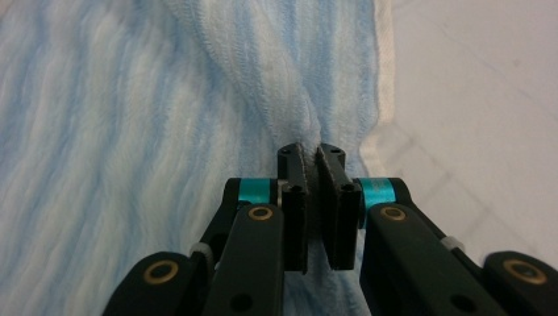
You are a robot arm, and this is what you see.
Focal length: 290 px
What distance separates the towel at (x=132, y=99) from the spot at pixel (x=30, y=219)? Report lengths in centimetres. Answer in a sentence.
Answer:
The actual distance between the towel at (x=132, y=99) and the spot at pixel (x=30, y=219) is close to 5.3 centimetres.
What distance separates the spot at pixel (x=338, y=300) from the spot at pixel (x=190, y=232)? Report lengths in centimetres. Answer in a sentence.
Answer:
The actual distance between the spot at pixel (x=338, y=300) and the spot at pixel (x=190, y=232) is close to 5.1 centimetres.
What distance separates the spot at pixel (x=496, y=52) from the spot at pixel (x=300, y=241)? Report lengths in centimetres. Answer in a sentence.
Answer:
The actual distance between the spot at pixel (x=496, y=52) and the spot at pixel (x=300, y=241) is close to 13.9 centimetres.
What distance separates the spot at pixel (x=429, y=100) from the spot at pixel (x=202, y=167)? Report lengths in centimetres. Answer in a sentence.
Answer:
The actual distance between the spot at pixel (x=429, y=100) and the spot at pixel (x=202, y=167) is close to 10.3 centimetres.
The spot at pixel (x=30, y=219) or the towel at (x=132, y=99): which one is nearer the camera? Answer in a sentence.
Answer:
Checking the spot at pixel (x=30, y=219) against the towel at (x=132, y=99), the one with less depth is the spot at pixel (x=30, y=219).
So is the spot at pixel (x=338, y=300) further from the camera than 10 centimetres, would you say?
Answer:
no
